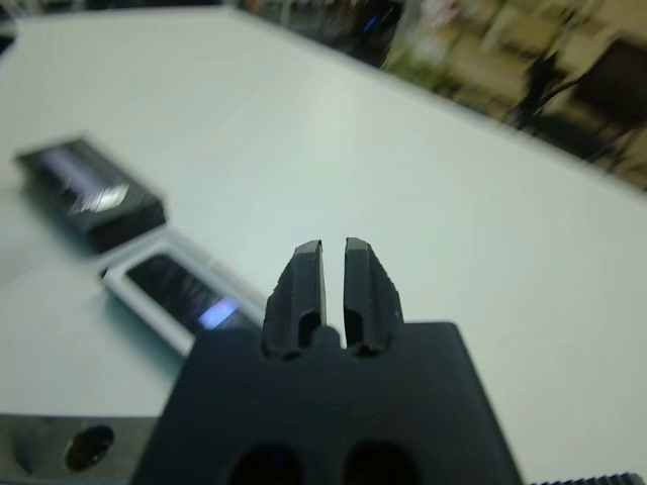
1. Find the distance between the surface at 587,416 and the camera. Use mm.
Close to 190 mm.
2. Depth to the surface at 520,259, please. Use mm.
Looks like 287 mm.
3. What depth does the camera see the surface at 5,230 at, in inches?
About 7.8 in.
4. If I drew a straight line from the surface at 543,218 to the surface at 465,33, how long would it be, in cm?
Roughly 274.1 cm in a straight line.
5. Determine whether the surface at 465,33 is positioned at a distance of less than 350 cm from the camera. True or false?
true
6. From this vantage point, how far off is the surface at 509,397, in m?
Roughly 0.189 m.
